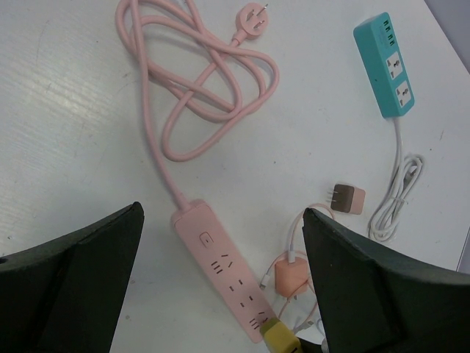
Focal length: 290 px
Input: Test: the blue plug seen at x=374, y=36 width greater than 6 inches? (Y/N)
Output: N
